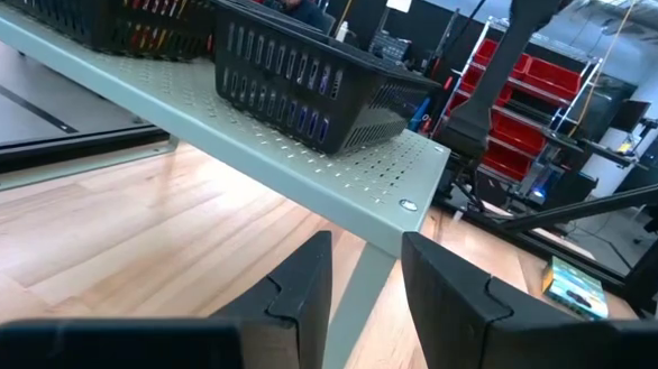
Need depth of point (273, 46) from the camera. Maybe 18.6 cm.
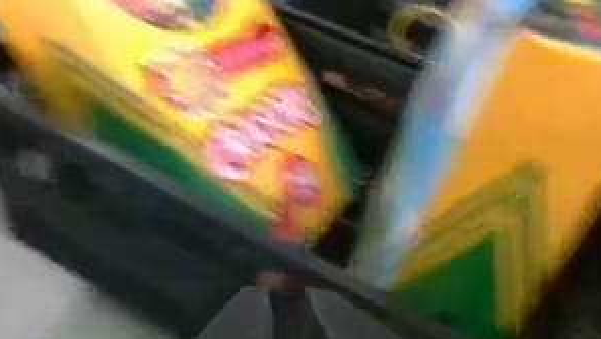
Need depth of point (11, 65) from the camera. Maybe 15.6 cm.
